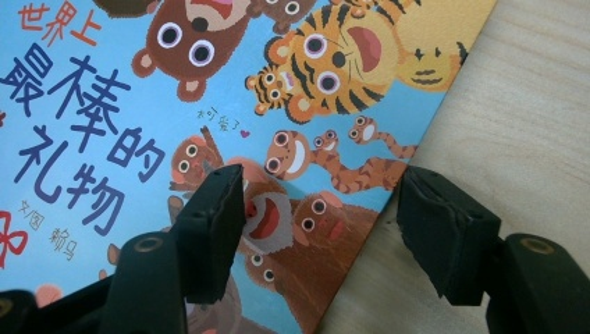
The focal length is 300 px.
Prompt: The surface at (49, 255) is how far from the camera?
Response: 13.6 centimetres.

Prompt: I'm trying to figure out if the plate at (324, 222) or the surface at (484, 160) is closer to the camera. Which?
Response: This image doesn't seem to have a plate in it.

Prompt: Find the cover. Give the pixel, then the depth in centimeters.
Response: (105, 91), 14.0 centimetres

Prompt: Work out how far the surface at (73, 209) is from the camera's viewpoint.
Response: 13.6 centimetres.

